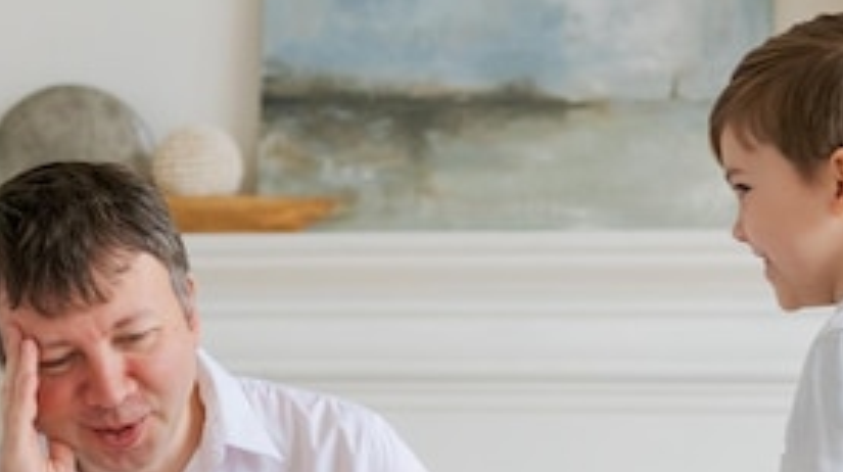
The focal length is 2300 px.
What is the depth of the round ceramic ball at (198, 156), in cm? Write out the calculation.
Edges: (151, 163), (244, 163)
Actual size ≈ 15.8 cm
Apparent size = 244 − 151 = 93 px
Depth = focal length × actual size / apparent size = 2300 × 15.8 / 93 = 390.8 cm
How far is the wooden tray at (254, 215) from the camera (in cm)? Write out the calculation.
Edges: (169, 210), (341, 210)
Actual size ≈ 28.8 cm
Apparent size = 341 − 169 = 172 px
Depth = focal length × actual size / apparent size = 2300 × 28.8 / 172 = 385.1 cm
